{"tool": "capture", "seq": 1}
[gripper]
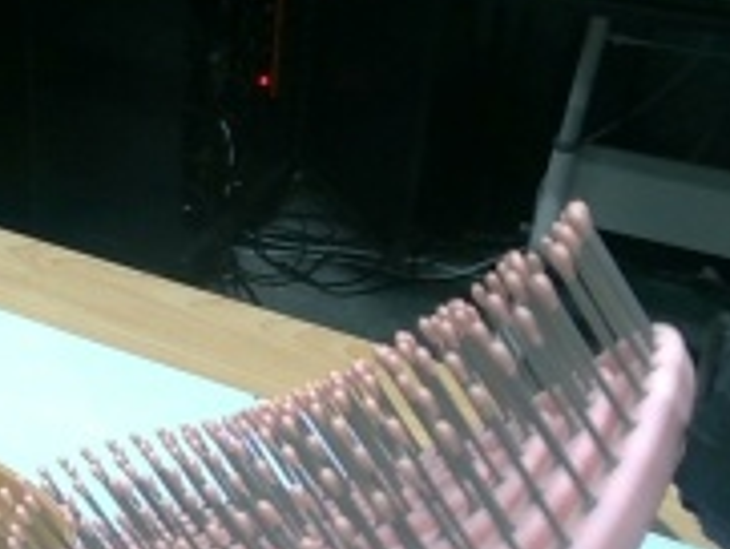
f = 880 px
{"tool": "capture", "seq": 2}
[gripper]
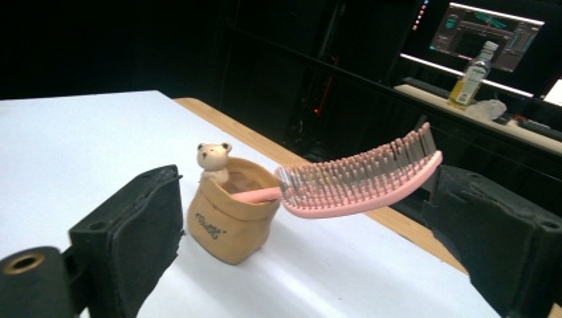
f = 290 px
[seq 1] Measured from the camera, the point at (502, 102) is one hundred sixty-five centimetres away.
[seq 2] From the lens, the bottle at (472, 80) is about one hundred six centimetres away.
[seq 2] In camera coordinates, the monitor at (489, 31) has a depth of one hundred twenty-four centimetres.
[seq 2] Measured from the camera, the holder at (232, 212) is twenty-four centimetres away.
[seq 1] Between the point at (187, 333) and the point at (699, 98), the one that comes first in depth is the point at (187, 333).
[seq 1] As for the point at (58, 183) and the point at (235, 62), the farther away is the point at (235, 62).
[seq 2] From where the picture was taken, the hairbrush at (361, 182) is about twenty centimetres away.
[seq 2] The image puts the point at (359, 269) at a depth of thirty-two centimetres.
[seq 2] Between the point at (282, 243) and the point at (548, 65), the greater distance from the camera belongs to the point at (548, 65).
